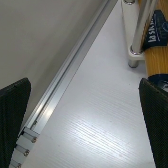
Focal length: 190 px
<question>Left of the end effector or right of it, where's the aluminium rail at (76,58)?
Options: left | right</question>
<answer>left</answer>
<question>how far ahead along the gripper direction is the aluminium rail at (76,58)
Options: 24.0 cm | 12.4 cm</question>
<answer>24.0 cm</answer>
